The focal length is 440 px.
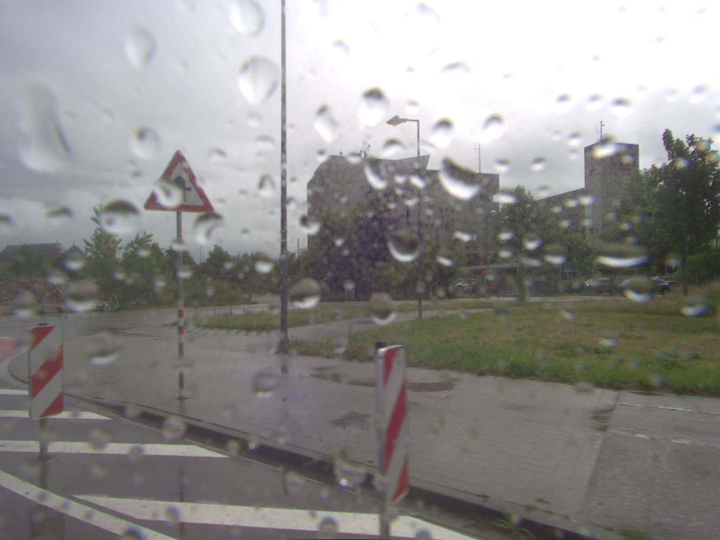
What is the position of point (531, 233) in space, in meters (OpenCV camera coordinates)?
(10.54, -2.15, 27.84)

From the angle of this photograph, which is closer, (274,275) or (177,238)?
(177,238)

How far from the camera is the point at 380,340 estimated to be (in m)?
9.92

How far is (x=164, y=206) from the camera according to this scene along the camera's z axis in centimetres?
521

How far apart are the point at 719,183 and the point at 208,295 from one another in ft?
91.7

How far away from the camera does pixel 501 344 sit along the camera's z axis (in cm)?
1029

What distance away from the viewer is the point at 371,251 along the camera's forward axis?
75.8 ft

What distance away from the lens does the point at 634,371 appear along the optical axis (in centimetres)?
626

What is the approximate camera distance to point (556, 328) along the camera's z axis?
13.1 meters

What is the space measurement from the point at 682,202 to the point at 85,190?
19655 millimetres

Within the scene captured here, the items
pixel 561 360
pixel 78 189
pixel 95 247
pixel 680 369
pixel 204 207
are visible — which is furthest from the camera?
pixel 95 247

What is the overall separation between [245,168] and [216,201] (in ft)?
2.01

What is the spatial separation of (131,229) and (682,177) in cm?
1948

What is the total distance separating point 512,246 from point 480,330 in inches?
652

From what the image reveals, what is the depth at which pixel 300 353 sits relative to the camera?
8.52 m

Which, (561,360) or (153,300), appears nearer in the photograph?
(561,360)

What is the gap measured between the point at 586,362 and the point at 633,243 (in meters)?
29.2

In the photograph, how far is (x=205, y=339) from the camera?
11.1 metres

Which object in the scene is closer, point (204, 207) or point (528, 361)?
point (204, 207)

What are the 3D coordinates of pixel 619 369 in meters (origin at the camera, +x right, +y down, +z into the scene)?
(3.60, 1.33, 6.30)

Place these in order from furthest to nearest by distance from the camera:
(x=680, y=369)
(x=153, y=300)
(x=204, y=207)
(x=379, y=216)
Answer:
(x=153, y=300) → (x=379, y=216) → (x=680, y=369) → (x=204, y=207)

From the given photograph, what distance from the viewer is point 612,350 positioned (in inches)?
354

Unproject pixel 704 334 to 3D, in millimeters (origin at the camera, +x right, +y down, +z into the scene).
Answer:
(8977, 1616, 11936)
